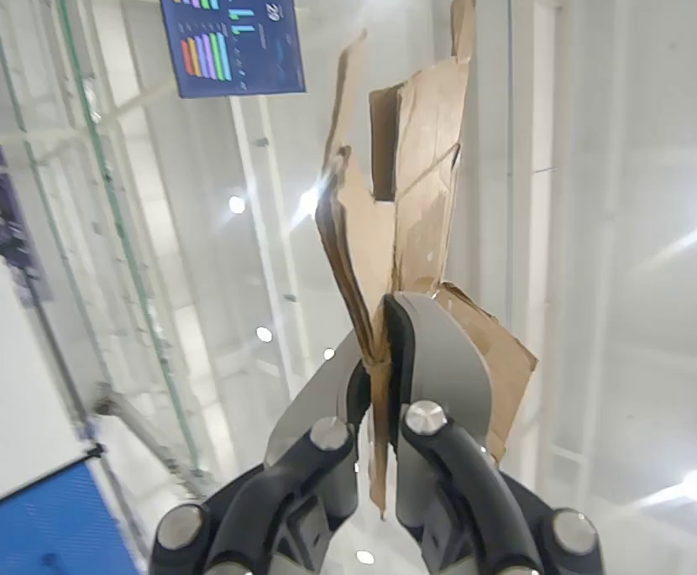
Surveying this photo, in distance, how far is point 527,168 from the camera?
143.54 inches

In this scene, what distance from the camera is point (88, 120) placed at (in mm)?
4374

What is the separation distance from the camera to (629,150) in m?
3.313

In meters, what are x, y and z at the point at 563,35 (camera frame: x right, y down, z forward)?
(1.941, -2.266, 3.580)

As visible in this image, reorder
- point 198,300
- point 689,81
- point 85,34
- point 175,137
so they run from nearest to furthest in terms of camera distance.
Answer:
point 689,81
point 85,34
point 175,137
point 198,300

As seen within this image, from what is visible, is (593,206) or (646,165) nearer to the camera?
(646,165)

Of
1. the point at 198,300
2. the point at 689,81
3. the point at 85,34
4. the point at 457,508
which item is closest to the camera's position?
the point at 457,508

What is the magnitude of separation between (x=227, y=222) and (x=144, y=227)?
0.998 metres

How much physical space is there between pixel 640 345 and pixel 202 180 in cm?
488.0

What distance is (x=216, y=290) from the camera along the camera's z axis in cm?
541.9

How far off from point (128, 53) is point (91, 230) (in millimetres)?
2022

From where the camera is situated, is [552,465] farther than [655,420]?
Yes

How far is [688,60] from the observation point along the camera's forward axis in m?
2.892

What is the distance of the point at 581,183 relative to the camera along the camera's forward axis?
367.2 cm

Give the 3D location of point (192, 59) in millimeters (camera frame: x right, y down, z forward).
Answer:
(-1199, -1800, 3264)

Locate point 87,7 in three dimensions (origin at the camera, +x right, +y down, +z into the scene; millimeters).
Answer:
(-2380, -2575, 3750)

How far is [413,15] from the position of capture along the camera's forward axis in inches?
146.24

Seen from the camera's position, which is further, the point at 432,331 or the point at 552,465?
the point at 552,465

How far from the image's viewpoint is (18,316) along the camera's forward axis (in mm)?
2495

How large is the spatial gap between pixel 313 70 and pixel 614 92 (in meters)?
2.765

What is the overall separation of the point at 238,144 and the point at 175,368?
311.6cm

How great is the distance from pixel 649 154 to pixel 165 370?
5832 mm

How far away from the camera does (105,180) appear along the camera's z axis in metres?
4.736
